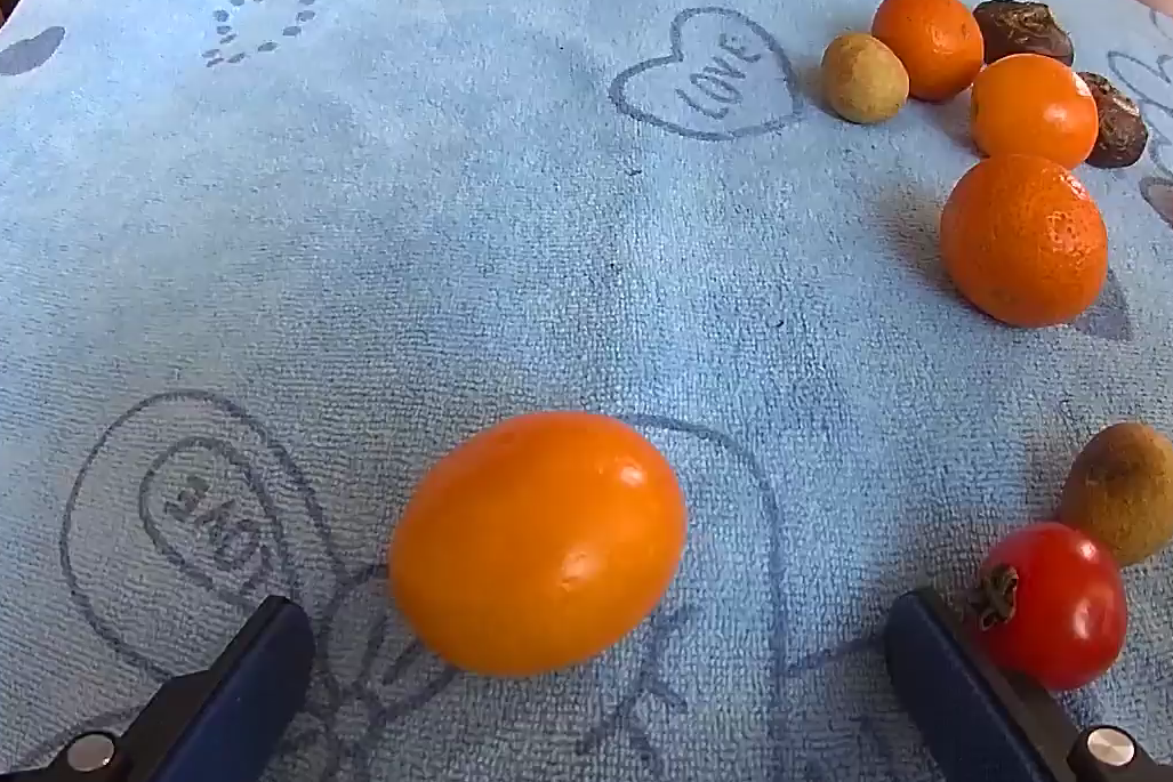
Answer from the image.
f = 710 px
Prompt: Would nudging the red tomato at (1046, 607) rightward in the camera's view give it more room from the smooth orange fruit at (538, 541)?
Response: yes

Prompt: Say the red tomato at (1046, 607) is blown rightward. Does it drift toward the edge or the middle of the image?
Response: the edge

